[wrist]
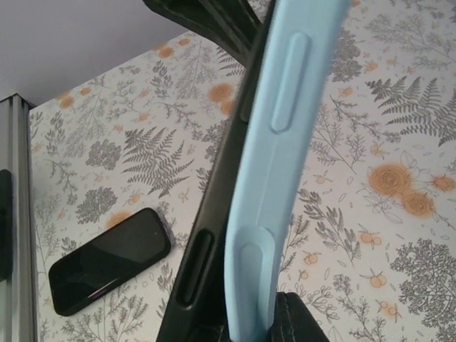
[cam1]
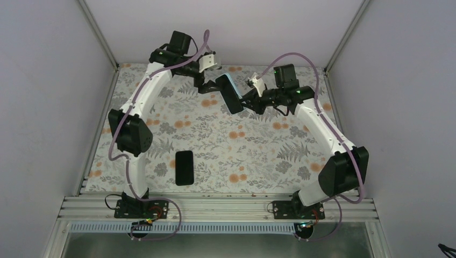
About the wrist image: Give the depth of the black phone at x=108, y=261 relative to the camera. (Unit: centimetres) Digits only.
40.9
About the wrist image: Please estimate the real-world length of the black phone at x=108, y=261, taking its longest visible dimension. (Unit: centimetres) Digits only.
15.4
